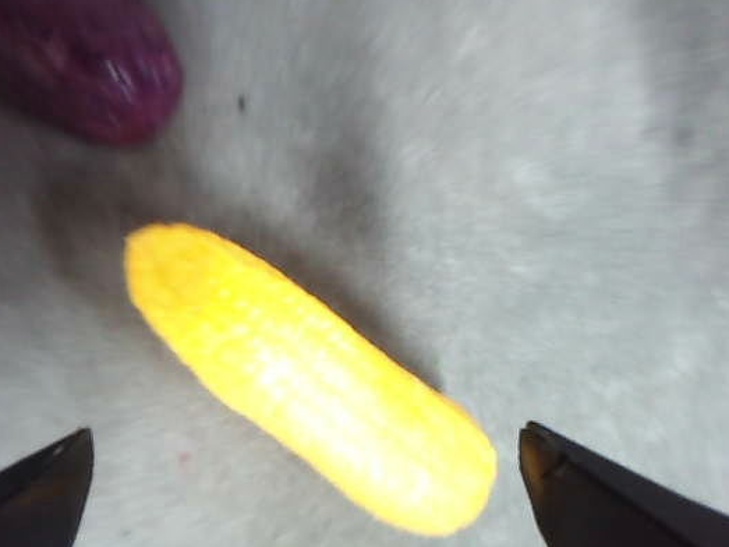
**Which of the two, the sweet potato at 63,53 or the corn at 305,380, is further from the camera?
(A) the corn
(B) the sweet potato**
A

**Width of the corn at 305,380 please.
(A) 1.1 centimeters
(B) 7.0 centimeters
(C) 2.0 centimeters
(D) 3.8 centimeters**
D

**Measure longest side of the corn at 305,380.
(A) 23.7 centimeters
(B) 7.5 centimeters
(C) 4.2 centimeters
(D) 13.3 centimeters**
D

